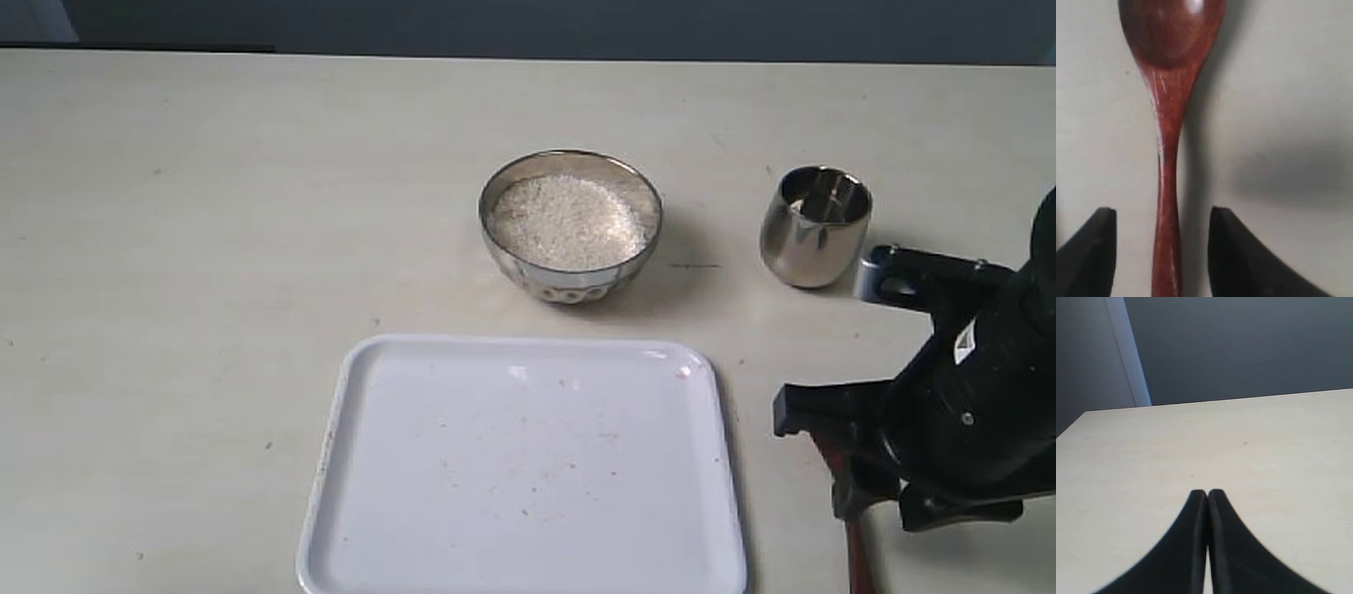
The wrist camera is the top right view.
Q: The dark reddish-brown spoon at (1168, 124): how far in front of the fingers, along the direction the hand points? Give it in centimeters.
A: About 3.4 cm, forward only.
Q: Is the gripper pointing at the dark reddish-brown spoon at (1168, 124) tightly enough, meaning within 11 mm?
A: No.
